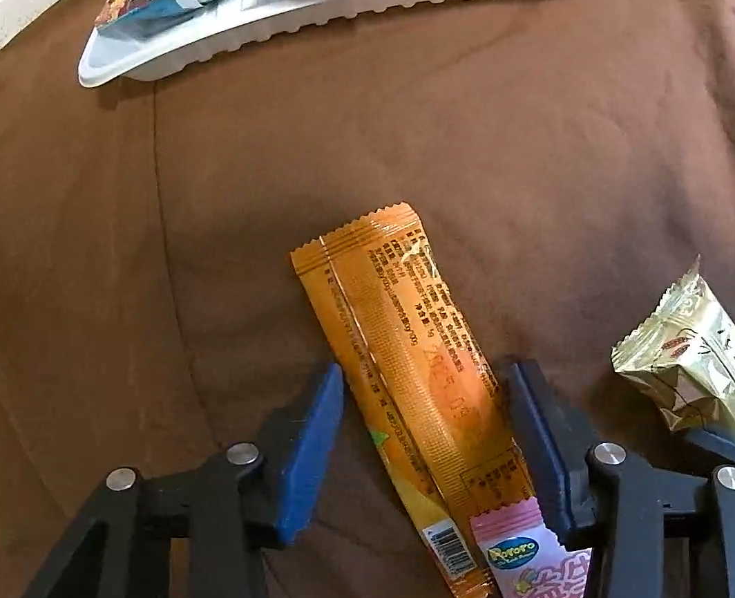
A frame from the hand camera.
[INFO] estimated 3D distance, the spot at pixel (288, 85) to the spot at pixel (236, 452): 6.1 inches
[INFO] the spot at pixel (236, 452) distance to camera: 3.2 inches
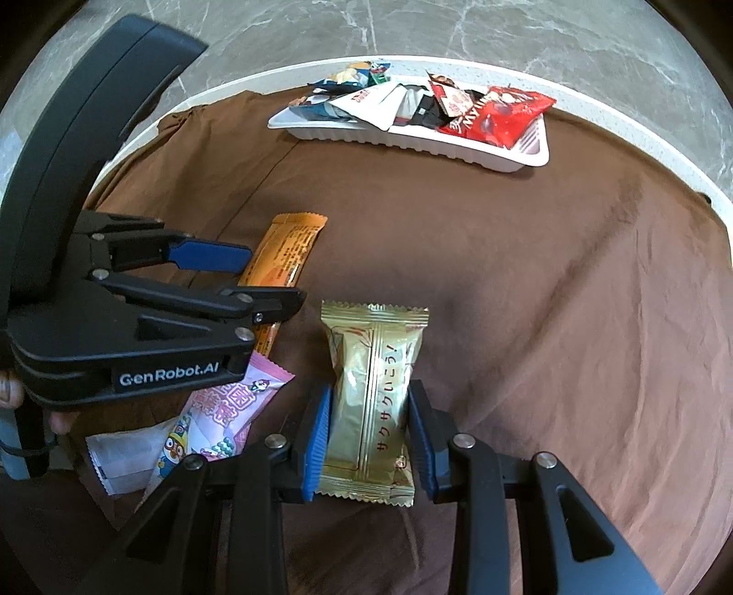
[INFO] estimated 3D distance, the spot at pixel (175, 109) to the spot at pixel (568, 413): 30.0 inches
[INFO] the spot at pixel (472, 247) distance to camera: 6.4 inches
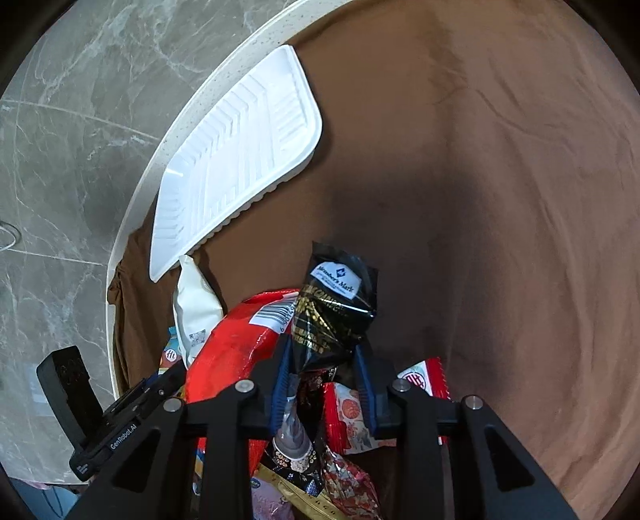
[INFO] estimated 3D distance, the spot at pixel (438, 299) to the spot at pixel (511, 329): 1.5 inches
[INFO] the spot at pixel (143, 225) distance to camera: 15.4 inches
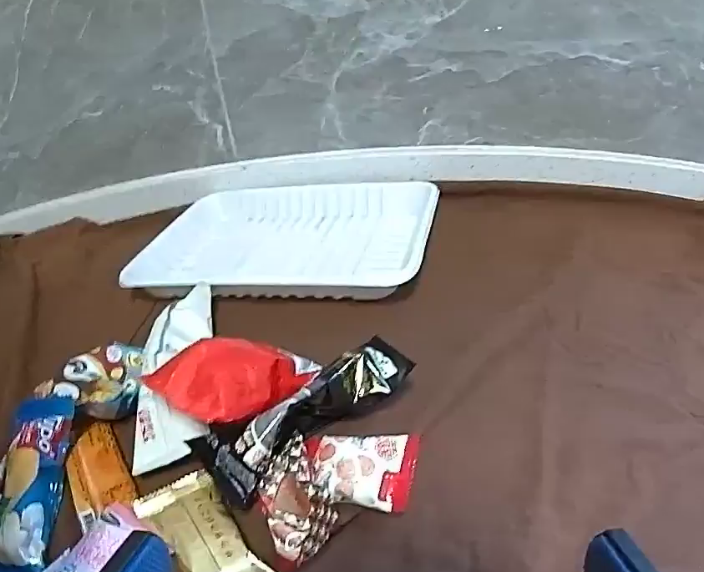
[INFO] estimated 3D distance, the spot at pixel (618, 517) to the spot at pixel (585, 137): 15.8 inches
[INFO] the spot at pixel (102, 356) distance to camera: 12.9 inches
